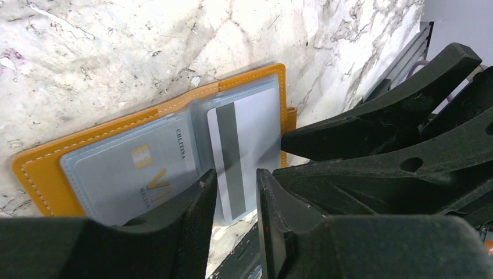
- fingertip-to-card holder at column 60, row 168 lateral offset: 6.8 cm to the left
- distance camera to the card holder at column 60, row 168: 10.0 cm
